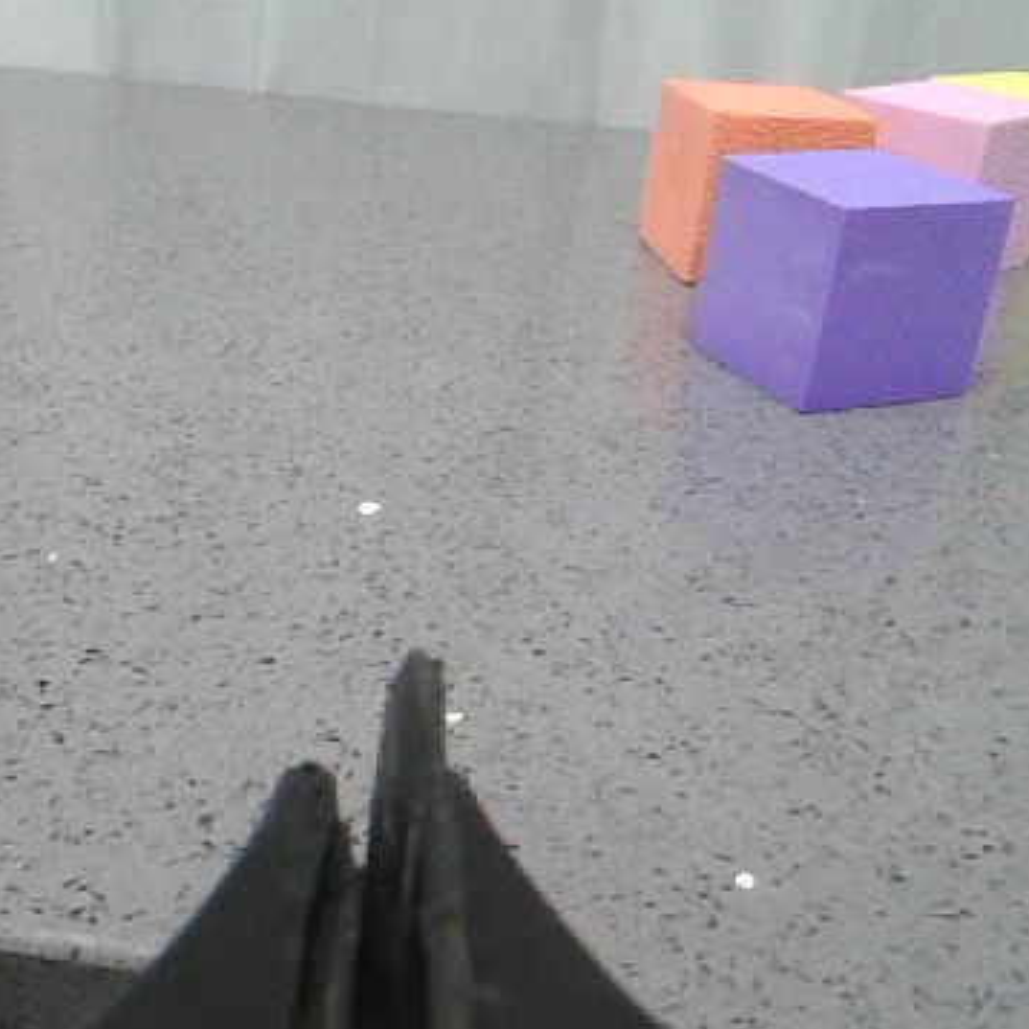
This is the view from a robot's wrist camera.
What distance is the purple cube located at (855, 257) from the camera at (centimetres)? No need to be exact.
It's about 38 cm away.
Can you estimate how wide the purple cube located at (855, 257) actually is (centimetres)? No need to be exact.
8 cm
